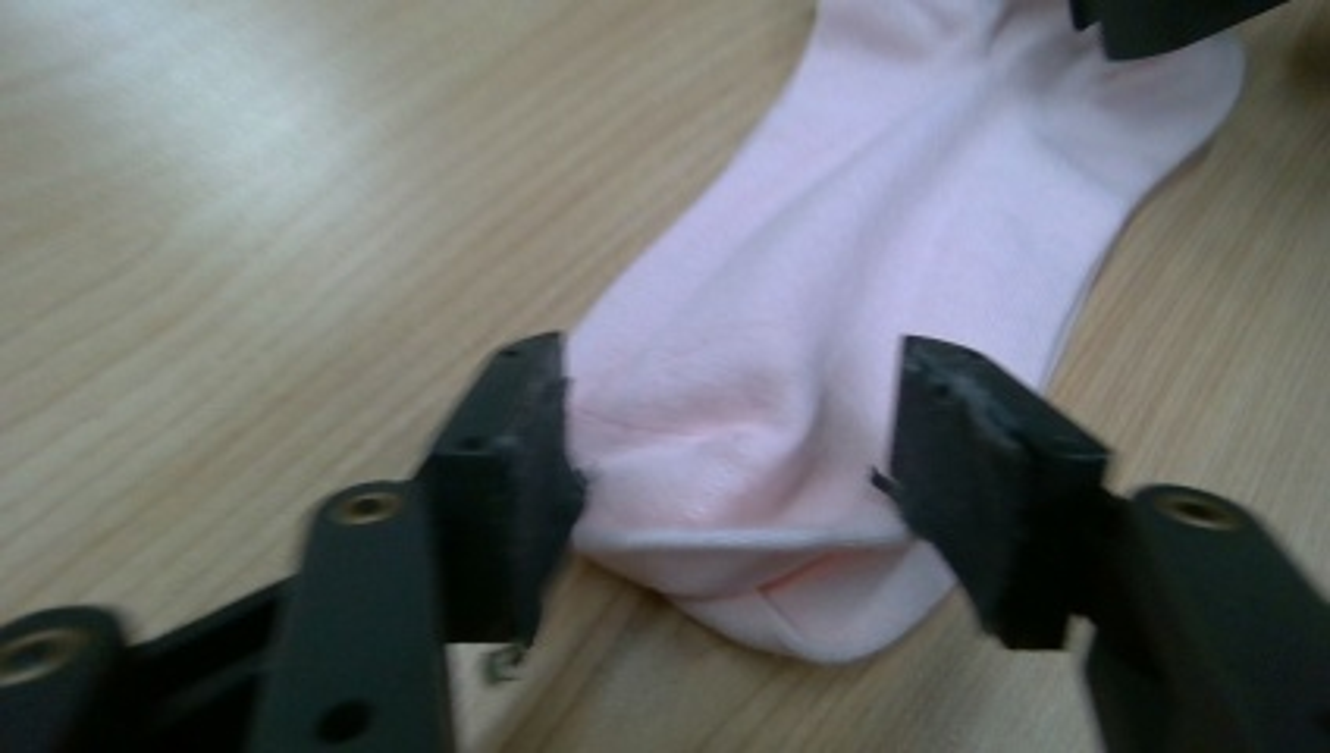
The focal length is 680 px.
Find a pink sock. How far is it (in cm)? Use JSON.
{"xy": [948, 164], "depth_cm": 13.6}
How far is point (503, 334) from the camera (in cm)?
12.6
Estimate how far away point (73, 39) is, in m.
0.166
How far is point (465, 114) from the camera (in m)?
0.157
